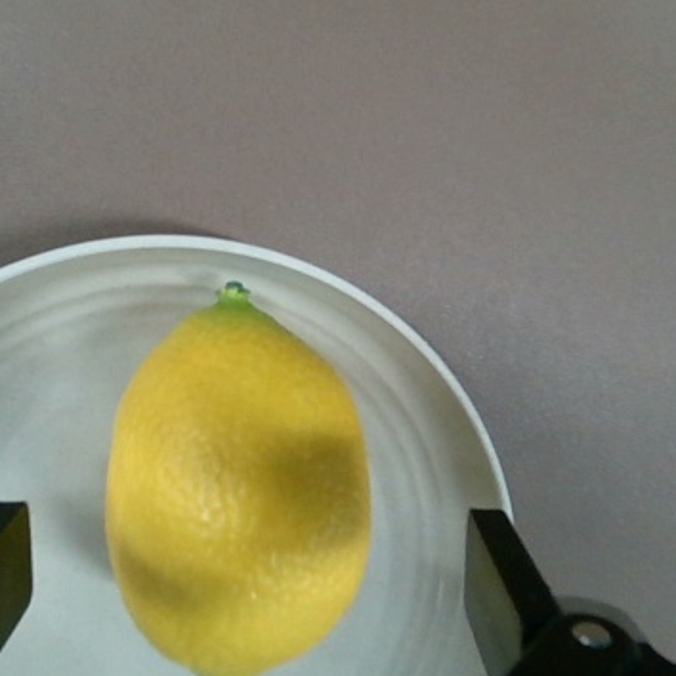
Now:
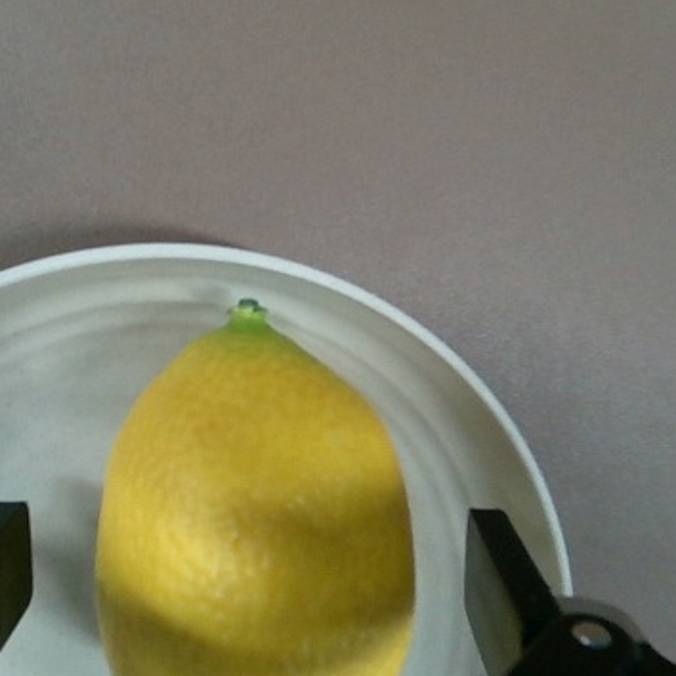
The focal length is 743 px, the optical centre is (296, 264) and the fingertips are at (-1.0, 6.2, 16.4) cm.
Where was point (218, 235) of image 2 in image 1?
[210, 228]
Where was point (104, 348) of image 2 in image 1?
[112, 325]
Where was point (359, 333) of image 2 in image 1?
[332, 313]
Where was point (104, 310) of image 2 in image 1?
[111, 292]
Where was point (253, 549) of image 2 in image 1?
[233, 480]
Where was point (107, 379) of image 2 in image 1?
[115, 350]
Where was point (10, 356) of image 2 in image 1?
[31, 331]
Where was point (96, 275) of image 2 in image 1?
[104, 263]
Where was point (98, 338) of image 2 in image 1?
[106, 317]
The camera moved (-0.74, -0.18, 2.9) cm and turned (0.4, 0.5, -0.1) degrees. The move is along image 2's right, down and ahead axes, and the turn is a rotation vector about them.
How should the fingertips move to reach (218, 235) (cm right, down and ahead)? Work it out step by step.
Match in image 1: (210, 228)
Lens distortion: small, but there's too little parallax to triangulate reliably
Estimated depth ≈ 18.5 cm
Right of the camera = (x − centre x) × depth ÷ focal length = (218 − 296) × 18.5 ÷ 743 = -1.9 cm
Down from the camera = (y − centre y) × depth ÷ focal length = (235 − 264) × 18.5 ÷ 743 = -0.7 cm
From the fingertips = (right, down, depth) − fingertips = (-1.9, -0.7, 18.5) − (-1.0, 6.2, 16.4) = (-0.9, -6.9, 2.1) cm
Would the fingertips close on that exact spot? no
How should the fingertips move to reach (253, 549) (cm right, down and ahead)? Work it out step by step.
Match in image 1: (233, 480)
Lens distortion: small
Corrected for the turn = (233, 480) rotated by (-0.4, -0.5, 0.1) degrees = (226, 486)
Shift in y = 486 − 549 = -63 px
Pixels from centre = 486 − 264 = 222 px
Depth = (focal length × move down − pixels from centre × move ahead) ÷ shift = (743 × (-0.18) − 222 × 2.9) ÷ (-63) = (-133.74 − 643.8) ÷ (-63) = -777.54 ÷ (-63) = 12.3 cm
Right of the camera = (x − centre x) × depth ÷ focal length = (253 − 296) × 12.3 ÷ 743 = -0.7 cm
Down from the camera = (y − centre y) × depth ÷ focal length = (549 − 264) × 12.3 ÷ 743 = 4.7 cm
From the fingertips = (right, down, depth) − fingertips = (-0.7, 4.7, 12.3) − (-1.0, 6.2, 16.4) = (0.3, -1.5, -4.1) cm
Would the fingertips close on that exact spot? no
